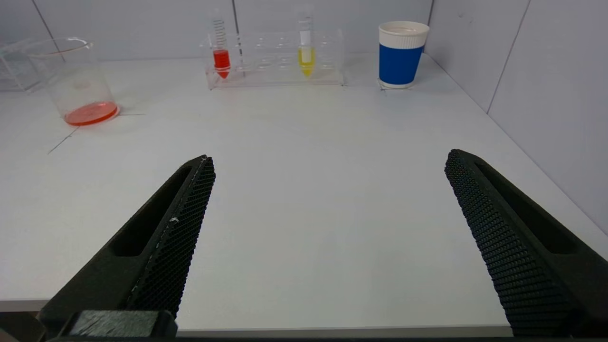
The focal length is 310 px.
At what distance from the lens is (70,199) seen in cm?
32.6

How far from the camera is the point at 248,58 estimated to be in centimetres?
63.6

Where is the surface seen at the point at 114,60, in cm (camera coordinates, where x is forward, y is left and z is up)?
(68.5, 42.9, 25.7)

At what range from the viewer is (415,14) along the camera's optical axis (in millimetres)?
627

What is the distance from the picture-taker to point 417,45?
468 mm

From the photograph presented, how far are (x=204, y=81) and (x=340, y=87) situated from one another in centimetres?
25.1

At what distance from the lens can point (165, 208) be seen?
97 millimetres

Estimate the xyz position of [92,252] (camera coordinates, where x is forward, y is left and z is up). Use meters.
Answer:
(0.270, 0.188, -0.068)

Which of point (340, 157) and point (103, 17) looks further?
point (103, 17)

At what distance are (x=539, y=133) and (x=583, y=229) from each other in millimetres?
119

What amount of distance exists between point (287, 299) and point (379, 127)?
0.275m

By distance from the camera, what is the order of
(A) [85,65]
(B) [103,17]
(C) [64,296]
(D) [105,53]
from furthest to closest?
(D) [105,53]
(B) [103,17]
(A) [85,65]
(C) [64,296]

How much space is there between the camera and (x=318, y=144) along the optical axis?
39.6cm

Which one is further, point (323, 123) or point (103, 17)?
point (103, 17)

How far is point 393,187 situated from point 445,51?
38.2 cm

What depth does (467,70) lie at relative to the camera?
0.494 m

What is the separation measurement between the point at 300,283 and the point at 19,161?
39.5 cm

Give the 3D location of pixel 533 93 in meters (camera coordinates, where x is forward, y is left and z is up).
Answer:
(0.353, -0.262, 0.094)

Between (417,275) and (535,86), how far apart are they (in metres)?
0.272

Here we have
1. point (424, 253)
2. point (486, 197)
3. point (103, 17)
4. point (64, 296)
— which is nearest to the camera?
point (64, 296)

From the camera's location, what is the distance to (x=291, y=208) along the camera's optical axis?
1.005 ft

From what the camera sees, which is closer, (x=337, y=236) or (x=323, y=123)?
(x=337, y=236)

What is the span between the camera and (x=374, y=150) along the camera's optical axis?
0.381m
